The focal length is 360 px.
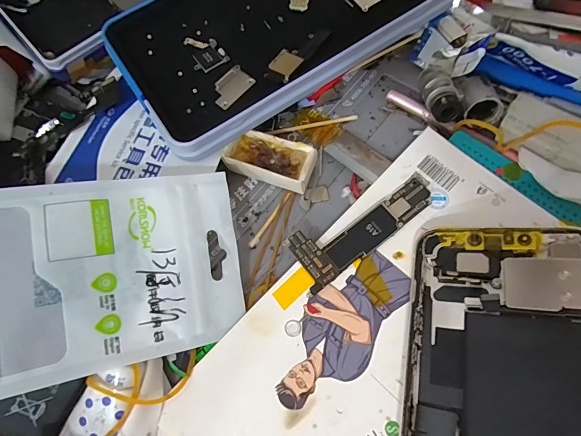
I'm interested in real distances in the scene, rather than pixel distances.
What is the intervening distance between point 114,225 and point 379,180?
0.134 m

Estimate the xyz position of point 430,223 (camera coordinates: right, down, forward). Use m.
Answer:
(0.072, 0.003, 0.188)

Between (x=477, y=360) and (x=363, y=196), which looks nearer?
(x=477, y=360)

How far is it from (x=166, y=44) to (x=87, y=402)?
0.611 feet

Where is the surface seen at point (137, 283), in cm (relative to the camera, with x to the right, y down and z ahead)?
(-6.8, 2.9, 16.2)

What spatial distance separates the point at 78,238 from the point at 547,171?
23.1 centimetres

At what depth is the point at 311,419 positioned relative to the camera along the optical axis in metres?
0.156

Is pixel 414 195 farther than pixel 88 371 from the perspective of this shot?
Yes

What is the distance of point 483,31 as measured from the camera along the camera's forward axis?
22.8cm

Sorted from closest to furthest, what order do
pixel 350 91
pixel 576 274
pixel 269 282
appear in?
1. pixel 576 274
2. pixel 269 282
3. pixel 350 91

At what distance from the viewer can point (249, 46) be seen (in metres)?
0.207

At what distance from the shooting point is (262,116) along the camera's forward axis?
190mm

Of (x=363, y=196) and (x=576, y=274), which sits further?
(x=363, y=196)

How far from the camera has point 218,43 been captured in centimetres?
20.6

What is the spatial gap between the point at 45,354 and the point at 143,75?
0.470ft

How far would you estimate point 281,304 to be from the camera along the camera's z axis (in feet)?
0.572

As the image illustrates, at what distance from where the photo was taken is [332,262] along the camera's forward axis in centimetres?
17.7

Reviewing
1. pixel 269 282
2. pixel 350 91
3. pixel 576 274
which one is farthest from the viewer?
pixel 350 91

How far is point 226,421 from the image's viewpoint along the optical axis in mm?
156

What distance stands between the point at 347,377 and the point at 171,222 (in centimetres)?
10.7

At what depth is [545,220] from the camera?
184 mm

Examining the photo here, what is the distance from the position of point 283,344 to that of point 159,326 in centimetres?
5.6

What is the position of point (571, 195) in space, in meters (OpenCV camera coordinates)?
(0.142, -0.012, 0.183)
